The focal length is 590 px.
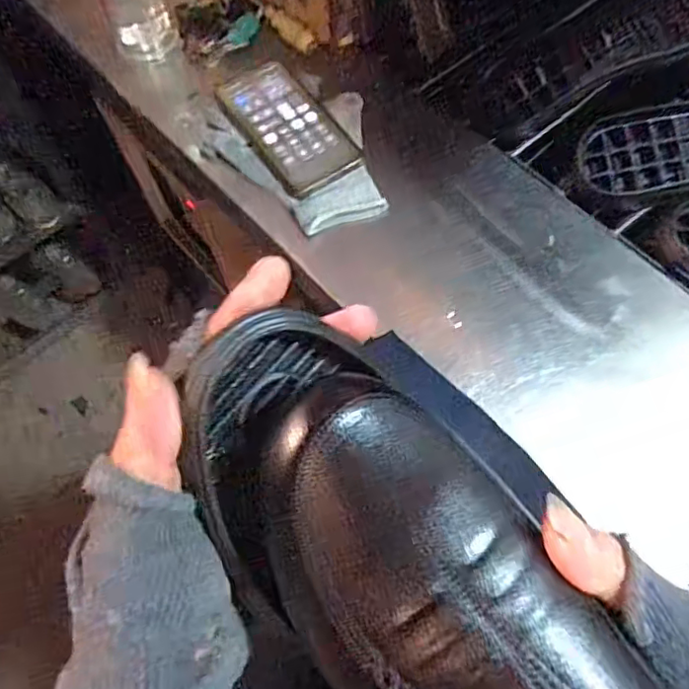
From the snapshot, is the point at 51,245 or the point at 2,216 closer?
the point at 2,216

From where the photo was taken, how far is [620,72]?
56.6cm

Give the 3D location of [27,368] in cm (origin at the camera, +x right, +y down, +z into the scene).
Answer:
(-62.3, 4.7, 116.5)

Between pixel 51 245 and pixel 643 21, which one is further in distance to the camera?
pixel 51 245

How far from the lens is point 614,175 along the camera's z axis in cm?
55.7

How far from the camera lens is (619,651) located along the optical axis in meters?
0.207

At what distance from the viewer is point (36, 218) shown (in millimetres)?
917

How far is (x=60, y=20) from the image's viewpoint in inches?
24.08

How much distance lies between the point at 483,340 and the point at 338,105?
0.906ft

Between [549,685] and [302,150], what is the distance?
472 mm

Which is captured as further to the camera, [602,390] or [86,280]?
[86,280]

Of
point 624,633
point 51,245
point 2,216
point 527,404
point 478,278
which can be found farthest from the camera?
point 51,245

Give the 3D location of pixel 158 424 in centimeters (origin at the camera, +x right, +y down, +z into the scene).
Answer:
(-6.3, 2.7, 20.2)

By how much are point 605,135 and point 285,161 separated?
0.987ft

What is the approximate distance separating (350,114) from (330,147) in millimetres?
56

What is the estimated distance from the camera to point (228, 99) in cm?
58.0

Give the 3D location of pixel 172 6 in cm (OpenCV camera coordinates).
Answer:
(-18.1, -35.6, 62.4)

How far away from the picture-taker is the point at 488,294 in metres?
0.500

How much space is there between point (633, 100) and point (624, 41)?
0.054 metres

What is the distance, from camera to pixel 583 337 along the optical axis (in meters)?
0.477

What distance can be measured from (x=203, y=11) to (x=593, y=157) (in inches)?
16.88

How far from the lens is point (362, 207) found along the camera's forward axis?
527 mm

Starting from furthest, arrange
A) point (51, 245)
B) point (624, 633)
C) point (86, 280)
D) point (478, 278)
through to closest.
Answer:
1. point (86, 280)
2. point (51, 245)
3. point (478, 278)
4. point (624, 633)
